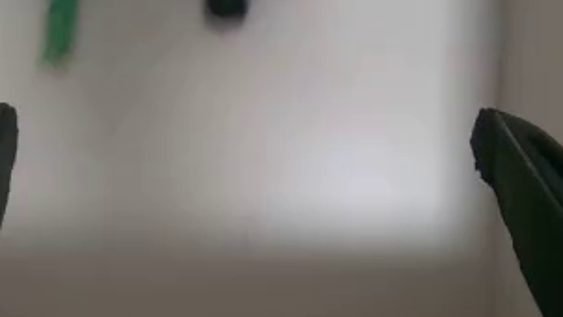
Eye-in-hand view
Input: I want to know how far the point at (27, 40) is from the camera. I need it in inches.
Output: Looks like 11.2 in.
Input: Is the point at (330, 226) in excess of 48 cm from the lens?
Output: no
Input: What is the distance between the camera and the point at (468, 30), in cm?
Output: The point at (468, 30) sits about 31.5 cm away.
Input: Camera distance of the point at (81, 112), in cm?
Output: Approximately 29.3 cm.
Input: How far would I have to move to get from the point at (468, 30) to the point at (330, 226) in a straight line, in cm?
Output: That's roughly 12.0 cm.
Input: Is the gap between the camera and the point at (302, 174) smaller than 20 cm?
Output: no
